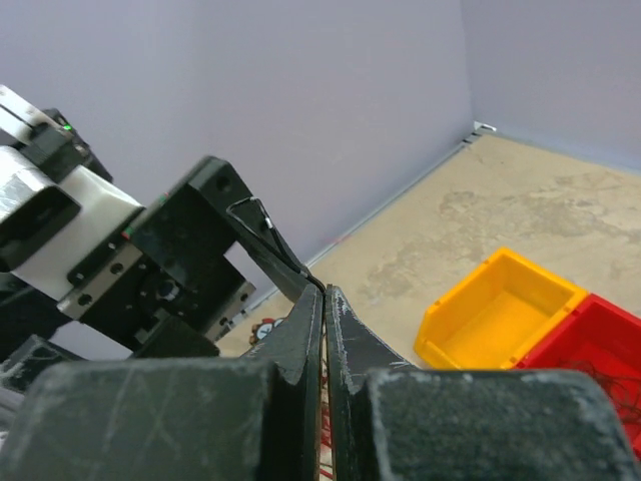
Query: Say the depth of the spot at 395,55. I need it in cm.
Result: Somewhere near 71.9cm.
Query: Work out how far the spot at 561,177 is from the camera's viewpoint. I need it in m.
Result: 0.682m, roughly.
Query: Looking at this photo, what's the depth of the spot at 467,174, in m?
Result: Close to 0.774m.
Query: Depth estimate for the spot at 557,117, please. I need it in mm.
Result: About 726mm from the camera.
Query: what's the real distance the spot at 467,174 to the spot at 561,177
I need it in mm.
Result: I get 164mm.
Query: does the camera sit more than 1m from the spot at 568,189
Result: Nope.
